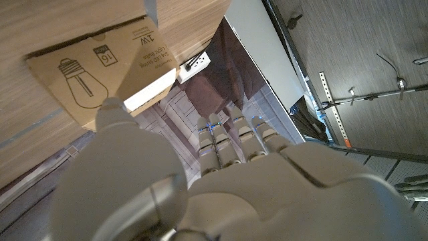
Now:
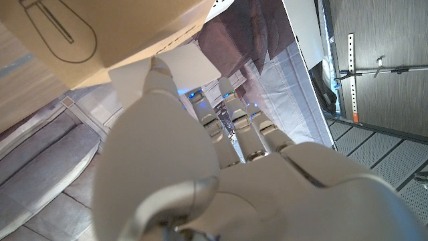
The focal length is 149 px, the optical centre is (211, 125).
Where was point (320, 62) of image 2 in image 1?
[302, 97]
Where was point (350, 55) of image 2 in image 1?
[326, 89]
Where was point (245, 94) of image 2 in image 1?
[229, 129]
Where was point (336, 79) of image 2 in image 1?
[319, 110]
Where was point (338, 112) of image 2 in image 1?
[331, 139]
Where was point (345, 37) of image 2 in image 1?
[317, 75]
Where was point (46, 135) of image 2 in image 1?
[48, 183]
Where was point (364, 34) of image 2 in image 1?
[331, 71]
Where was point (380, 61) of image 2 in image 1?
[351, 91]
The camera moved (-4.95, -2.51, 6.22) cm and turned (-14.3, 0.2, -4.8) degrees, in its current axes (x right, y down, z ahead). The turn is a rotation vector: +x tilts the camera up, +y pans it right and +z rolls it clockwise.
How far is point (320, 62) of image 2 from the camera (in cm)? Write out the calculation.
Match in image 1: (302, 97)
Lens distortion: small, but non-square pixels can throw off triangulation
Estimated depth ≈ 159.3 cm
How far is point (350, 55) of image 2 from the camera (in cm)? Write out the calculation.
Match in image 1: (326, 89)
Lens distortion: small, but non-square pixels can throw off triangulation
Estimated depth ≈ 133.9 cm
